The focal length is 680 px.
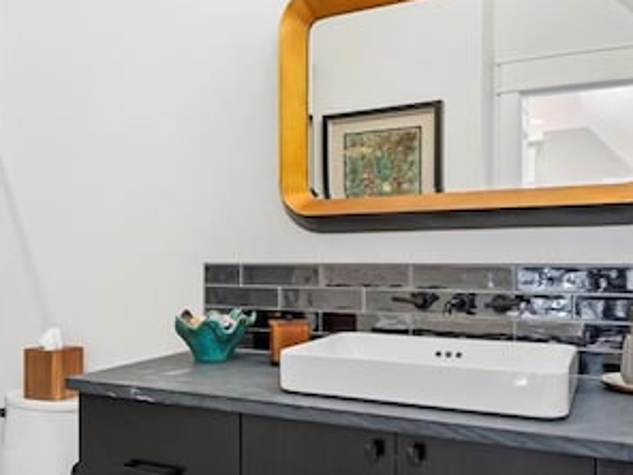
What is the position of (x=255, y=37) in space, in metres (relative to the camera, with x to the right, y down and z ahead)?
(-0.19, -0.60, 2.08)

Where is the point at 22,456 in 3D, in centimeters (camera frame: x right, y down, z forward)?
(-95, 71, 213)

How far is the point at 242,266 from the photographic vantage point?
205 centimetres

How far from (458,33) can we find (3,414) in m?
2.00

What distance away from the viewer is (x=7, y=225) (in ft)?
8.17

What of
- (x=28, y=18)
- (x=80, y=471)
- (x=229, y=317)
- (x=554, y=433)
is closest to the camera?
(x=554, y=433)

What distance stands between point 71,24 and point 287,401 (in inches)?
66.9

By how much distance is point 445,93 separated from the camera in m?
1.84

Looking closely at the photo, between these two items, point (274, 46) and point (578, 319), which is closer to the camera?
point (578, 319)

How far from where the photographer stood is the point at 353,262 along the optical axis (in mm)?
1924

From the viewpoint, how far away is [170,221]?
2.18 m

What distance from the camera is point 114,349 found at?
2252mm

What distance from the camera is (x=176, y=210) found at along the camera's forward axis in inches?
85.6

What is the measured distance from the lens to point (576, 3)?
1.71 m

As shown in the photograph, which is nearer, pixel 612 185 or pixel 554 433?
pixel 554 433

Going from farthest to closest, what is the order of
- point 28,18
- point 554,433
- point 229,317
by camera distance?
point 28,18
point 229,317
point 554,433

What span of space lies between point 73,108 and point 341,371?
154cm

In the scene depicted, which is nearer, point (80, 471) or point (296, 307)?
point (80, 471)

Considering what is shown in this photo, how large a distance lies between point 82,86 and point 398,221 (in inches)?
49.2

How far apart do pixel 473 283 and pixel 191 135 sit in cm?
100

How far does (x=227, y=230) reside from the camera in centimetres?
209

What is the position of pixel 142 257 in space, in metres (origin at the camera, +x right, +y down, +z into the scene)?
(-0.58, 0.07, 2.23)

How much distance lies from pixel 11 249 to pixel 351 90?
1407 mm
